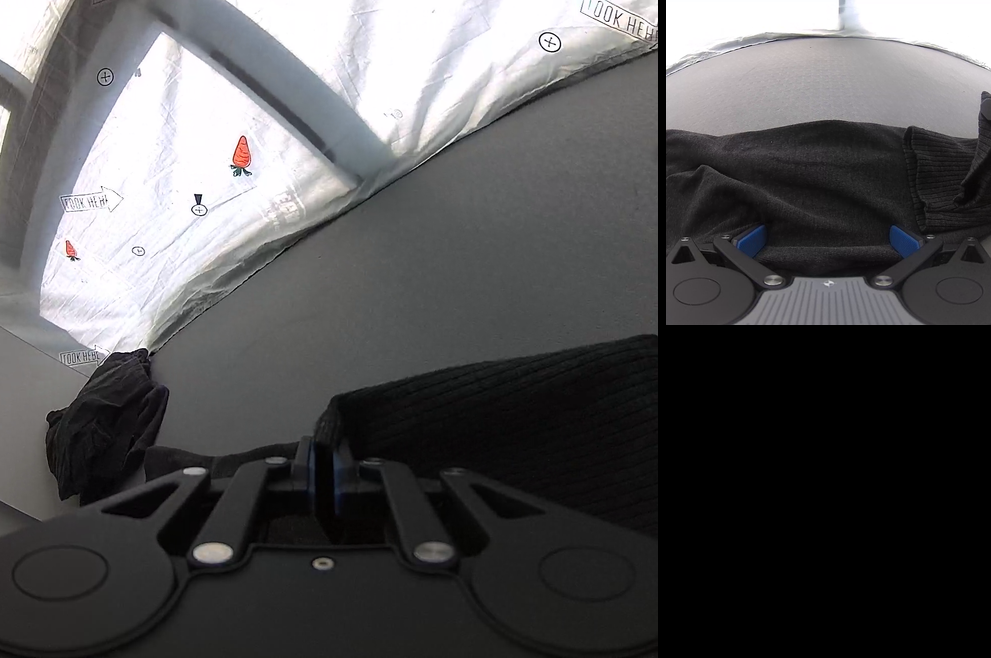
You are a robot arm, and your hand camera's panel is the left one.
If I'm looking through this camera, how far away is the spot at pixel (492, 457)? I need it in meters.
0.138 meters
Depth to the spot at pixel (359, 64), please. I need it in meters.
0.351 meters
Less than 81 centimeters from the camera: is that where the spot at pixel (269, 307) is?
Yes
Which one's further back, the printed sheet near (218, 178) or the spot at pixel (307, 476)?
The printed sheet near (218, 178)
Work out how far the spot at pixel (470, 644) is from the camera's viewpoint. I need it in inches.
1.3 inches
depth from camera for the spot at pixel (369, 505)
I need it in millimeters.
90 millimeters
